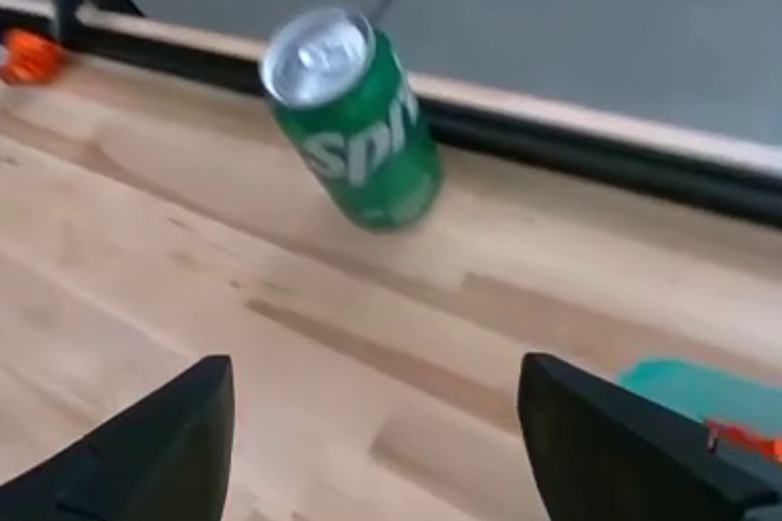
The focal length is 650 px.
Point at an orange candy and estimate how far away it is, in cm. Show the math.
Location: (27, 57)
Opposite edges: (20, 82), (36, 34)
Span in the image = √((36 − 20)² + (82 − 34)²) = 51 px
Real span ≈ 4.3 cm
Distance from the camera = focal length × real span / span in the image = 650 × 4.3 / 51 = 54.8 cm
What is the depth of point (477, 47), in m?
1.503
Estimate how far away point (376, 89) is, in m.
0.291
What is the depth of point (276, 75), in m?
0.301
